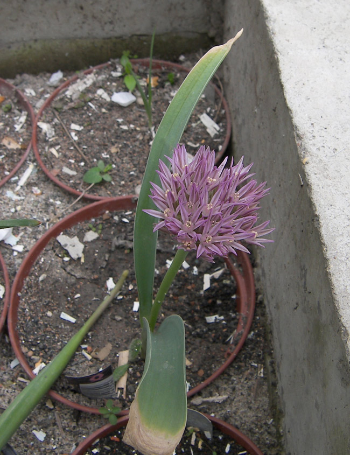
What depth does the camera see the surface at [63, 243] at? -> The depth is 49.4 cm.
What depth does the camera see the surface at [94, 256] at? -> The depth is 49.3 cm.
What depth does the camera see the clay flower pot at pixel [111, 207] at? -> The depth is 50.9 cm.
